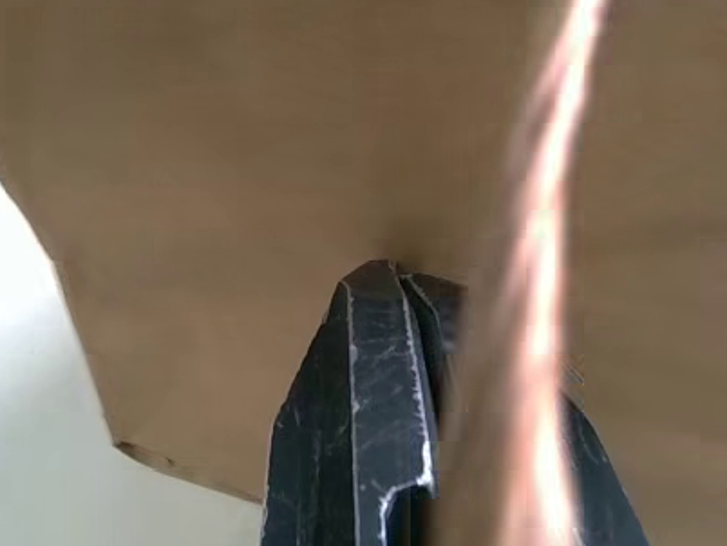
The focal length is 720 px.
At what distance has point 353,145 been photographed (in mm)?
87

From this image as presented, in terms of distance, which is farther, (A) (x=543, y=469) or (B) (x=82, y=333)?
(B) (x=82, y=333)

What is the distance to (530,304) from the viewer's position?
0.082m

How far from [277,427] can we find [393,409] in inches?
0.44

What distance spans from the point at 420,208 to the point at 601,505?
0.135 ft

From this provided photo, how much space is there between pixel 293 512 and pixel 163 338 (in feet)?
0.212

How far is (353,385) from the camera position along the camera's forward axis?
2.76 inches

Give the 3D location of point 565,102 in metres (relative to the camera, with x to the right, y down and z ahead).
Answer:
(0.022, -0.018, 0.076)

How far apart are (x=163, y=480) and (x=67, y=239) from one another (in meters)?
0.070

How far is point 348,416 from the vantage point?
6.8 cm

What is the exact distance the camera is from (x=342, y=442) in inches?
2.65

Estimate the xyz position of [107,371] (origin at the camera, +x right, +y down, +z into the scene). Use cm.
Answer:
(-4.9, 1.9, 13.6)

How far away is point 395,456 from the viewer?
0.067 m

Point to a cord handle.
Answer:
[534,320]

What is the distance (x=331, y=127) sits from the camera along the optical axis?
86 millimetres

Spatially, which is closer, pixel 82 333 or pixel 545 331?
pixel 545 331

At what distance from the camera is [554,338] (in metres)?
0.084
